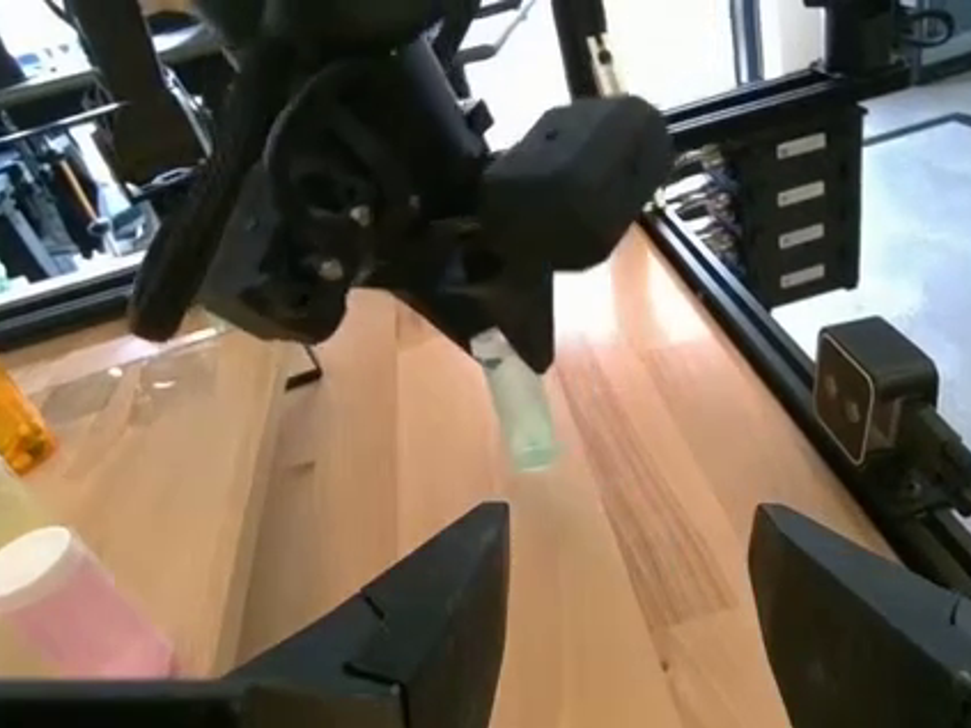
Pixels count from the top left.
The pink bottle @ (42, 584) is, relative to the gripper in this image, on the left.
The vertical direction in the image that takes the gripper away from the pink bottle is up.
